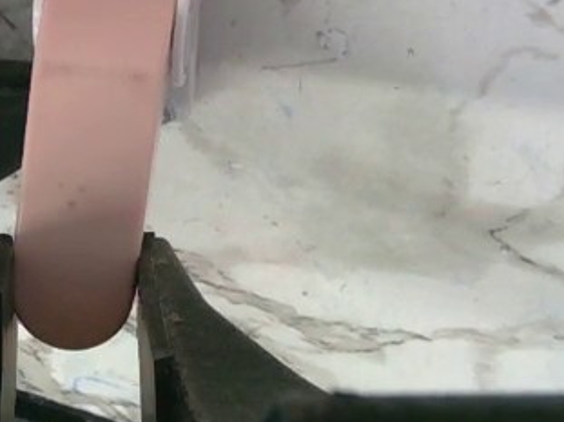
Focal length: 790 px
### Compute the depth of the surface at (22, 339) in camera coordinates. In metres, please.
Looks like 0.274 m.

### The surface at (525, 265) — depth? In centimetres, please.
It's 20.2 cm away.

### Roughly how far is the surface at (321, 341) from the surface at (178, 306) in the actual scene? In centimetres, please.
Straight line: 13.7 cm.

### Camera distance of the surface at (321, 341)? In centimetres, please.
Estimated at 23.5 cm.

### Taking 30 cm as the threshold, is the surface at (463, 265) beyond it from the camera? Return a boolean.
False

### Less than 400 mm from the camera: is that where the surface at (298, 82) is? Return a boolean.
True

